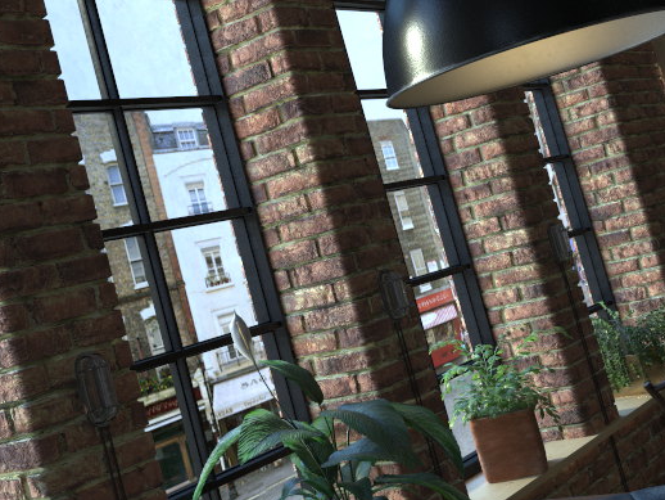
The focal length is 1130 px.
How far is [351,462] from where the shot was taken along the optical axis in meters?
2.94

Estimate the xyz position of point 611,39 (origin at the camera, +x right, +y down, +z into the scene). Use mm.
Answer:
(511, -392, 2170)

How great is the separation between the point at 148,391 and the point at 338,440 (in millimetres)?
658

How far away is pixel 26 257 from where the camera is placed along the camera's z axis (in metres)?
2.23

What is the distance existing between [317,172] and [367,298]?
1.25ft

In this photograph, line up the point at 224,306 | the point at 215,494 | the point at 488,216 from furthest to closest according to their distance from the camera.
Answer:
the point at 488,216
the point at 224,306
the point at 215,494

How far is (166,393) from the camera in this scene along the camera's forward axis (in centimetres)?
290

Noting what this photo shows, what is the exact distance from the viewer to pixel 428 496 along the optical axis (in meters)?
3.24

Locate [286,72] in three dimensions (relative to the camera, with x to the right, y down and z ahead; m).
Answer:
(-0.13, -0.50, 3.21)

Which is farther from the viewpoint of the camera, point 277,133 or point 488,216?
point 488,216

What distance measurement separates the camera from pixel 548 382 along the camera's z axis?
13.9ft

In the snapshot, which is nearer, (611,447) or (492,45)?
(492,45)

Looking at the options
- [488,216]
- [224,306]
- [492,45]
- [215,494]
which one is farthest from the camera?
[488,216]

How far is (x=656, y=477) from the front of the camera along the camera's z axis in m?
4.61

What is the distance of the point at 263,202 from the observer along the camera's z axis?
3.30 metres

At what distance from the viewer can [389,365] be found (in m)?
3.24

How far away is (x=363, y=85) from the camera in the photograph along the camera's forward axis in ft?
13.4

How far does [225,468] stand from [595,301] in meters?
2.70

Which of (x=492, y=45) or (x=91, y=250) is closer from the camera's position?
(x=492, y=45)

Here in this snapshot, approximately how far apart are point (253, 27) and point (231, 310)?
2.67ft

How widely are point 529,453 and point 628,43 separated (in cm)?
191

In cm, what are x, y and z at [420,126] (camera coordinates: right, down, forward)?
(33, -47, 434)

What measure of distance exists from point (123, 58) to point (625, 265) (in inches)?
117
